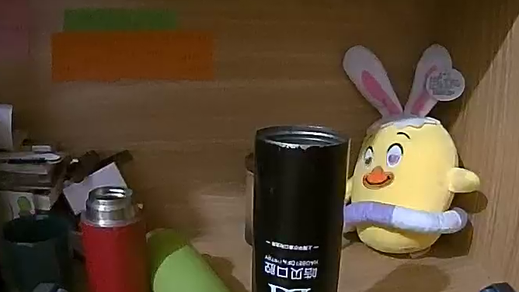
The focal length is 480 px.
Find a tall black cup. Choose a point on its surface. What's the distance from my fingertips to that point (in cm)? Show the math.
Where the fingertips would meet: pixel (271, 280), depth ~ 13.1 cm
Tall black cup: pixel (295, 261), depth ~ 30.9 cm
Ahead = object depth - fingertip depth = 30.9 - 13.1 = 17.8 cm
Right of the fingertips ~ 1.6 cm
Down from the fingertips ~ 3.5 cm
Straight-line distance = sqrt(ahead**2 + right**2 + down**2) = sqrt(17.8**2 + 1.6**2 + 3.5**2) = 18.2 cm
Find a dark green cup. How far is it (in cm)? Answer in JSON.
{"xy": [35, 254], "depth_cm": 39.9}
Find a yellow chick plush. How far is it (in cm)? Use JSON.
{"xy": [405, 185], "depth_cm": 55.5}
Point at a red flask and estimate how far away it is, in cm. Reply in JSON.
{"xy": [113, 254], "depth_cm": 40.8}
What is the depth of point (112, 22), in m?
0.56
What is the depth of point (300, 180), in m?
0.30
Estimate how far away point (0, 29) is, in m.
0.52
